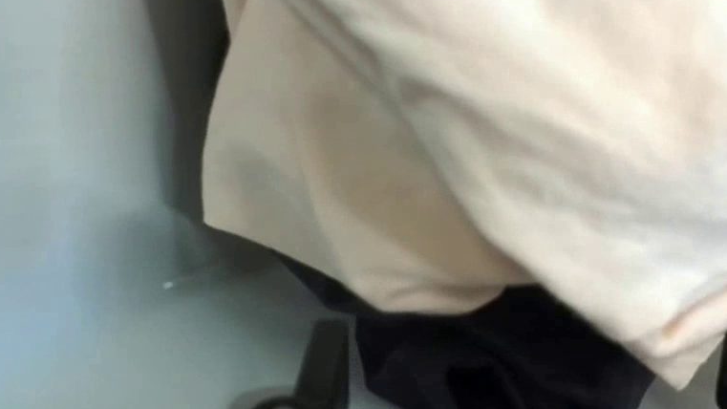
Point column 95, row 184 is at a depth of 8.3 inches.
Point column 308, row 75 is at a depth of 6.3 inches.
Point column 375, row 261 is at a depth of 6.3 inches.
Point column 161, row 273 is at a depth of 9.7 inches.
